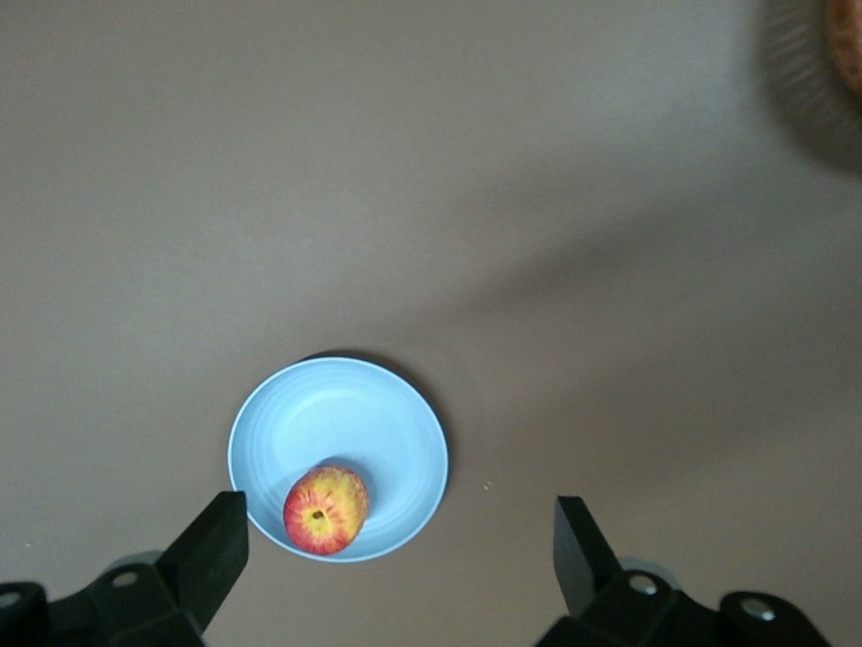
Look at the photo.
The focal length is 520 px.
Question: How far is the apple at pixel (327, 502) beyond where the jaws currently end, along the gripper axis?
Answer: roughly 26.7 centimeters

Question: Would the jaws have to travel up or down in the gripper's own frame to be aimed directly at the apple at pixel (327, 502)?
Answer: down

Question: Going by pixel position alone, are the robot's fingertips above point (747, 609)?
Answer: yes

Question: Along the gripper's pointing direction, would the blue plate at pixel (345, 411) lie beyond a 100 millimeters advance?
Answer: yes

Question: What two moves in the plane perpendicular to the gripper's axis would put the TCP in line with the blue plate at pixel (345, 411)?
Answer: left: 7.3 centimeters; down: 4.1 centimeters

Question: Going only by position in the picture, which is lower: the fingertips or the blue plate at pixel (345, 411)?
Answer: the fingertips

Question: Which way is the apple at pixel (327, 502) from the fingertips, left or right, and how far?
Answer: left: 8.1 centimeters

